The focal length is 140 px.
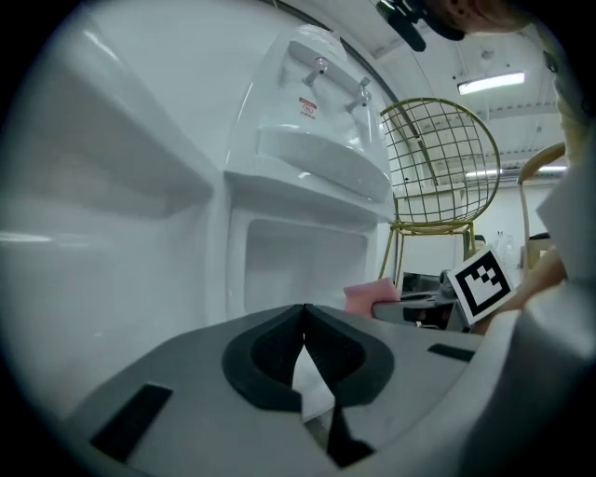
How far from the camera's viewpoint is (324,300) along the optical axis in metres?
0.353

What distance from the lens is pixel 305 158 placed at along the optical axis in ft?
0.426

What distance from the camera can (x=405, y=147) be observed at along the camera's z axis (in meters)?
1.796

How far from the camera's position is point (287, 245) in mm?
354

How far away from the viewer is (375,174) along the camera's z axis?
16.5 cm

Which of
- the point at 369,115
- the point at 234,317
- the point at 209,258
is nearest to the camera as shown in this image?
the point at 209,258

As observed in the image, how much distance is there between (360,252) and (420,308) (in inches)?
6.14

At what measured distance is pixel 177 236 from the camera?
0.283 ft

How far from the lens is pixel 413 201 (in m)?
0.861

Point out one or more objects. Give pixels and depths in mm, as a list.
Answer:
- pink cloth [371, 297]: 208 mm

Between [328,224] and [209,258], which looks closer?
[209,258]

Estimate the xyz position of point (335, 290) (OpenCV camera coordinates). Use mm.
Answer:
(88, 130, 325)

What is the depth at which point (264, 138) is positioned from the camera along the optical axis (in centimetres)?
11.7

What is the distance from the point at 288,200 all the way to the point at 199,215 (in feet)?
0.334

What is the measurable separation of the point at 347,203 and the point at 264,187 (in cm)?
10.7

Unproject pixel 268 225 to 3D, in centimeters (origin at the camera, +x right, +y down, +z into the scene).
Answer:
(-3.9, -1.4, 17.4)

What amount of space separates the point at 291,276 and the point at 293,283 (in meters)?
0.023

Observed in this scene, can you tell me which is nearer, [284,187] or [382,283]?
[284,187]
